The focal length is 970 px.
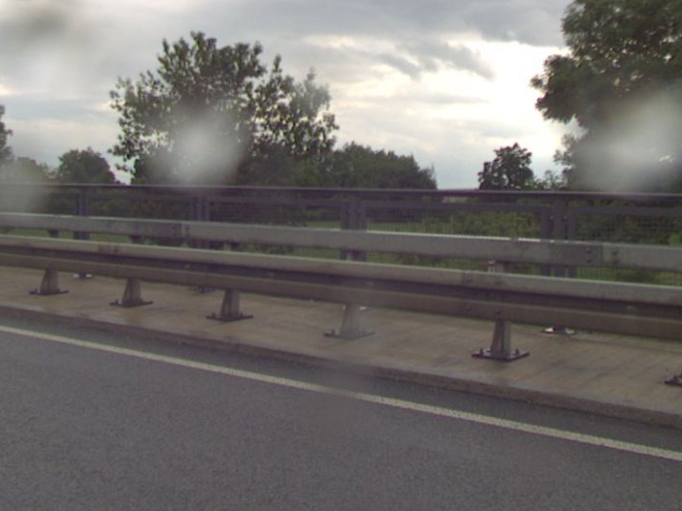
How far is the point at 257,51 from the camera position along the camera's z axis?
36.9 meters

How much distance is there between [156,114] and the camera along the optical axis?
117ft

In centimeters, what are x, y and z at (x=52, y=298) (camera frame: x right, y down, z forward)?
(-305, 43, 1015)

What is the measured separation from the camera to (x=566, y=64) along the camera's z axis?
27500 millimetres

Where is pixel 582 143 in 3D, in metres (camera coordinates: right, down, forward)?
(7.21, -3.32, 29.47)

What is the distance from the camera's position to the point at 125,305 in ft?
30.4

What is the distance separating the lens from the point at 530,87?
96.6ft

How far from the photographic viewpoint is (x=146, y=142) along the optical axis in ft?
119

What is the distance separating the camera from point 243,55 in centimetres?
3661

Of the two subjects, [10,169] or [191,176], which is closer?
[191,176]

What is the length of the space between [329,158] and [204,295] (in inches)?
1180

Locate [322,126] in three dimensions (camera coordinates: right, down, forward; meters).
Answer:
(-0.79, -5.13, 39.07)

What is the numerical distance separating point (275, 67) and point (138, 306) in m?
29.8

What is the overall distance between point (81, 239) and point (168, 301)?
1.13 meters

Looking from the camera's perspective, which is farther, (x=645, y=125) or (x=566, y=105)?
(x=566, y=105)

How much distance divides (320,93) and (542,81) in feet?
34.9

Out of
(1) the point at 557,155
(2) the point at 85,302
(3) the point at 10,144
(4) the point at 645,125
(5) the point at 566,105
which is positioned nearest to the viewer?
(2) the point at 85,302

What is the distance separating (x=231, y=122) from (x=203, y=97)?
9.29ft

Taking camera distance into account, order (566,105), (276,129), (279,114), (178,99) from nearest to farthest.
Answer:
1. (566,105)
2. (178,99)
3. (279,114)
4. (276,129)

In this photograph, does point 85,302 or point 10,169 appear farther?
point 10,169

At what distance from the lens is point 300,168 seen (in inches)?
1587

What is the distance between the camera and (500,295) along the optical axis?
6.74 metres

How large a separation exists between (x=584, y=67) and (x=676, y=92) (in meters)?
2.60
